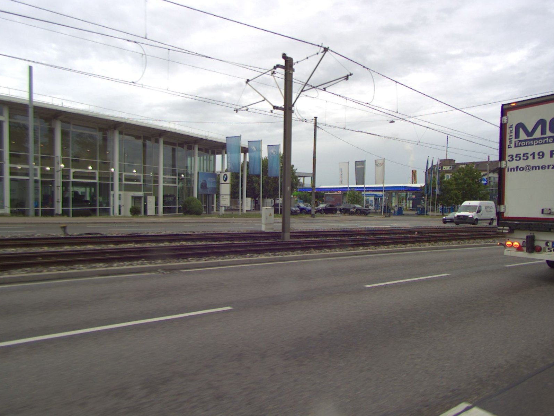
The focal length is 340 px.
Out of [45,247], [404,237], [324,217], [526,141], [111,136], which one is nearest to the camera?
[526,141]

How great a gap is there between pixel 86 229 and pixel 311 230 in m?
11.5

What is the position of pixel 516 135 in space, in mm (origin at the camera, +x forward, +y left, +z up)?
(7832, -5264, 1525)

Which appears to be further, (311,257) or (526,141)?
(311,257)

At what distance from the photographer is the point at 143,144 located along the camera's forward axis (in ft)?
125

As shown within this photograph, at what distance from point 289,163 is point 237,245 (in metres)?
4.55

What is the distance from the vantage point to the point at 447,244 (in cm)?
1508

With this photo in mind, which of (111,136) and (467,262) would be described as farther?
(111,136)

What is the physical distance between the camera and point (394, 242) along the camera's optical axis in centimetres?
1536

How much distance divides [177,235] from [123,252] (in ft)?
16.4

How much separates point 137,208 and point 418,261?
2730 centimetres

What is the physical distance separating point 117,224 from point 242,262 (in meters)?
14.7

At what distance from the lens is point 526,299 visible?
20.7 feet

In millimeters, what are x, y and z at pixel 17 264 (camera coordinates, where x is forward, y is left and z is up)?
(7148, 5688, -1188)

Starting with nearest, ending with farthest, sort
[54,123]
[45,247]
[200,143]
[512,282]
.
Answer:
[512,282], [45,247], [54,123], [200,143]

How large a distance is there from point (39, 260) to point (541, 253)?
35.9 feet

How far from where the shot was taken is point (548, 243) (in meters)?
7.48

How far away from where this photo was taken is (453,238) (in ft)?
60.5

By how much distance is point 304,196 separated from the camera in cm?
6514

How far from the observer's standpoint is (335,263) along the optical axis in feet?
30.6

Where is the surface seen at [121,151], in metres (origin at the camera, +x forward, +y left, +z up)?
(34.42, 16.13, 5.59)

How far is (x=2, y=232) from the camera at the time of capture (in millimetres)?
13519
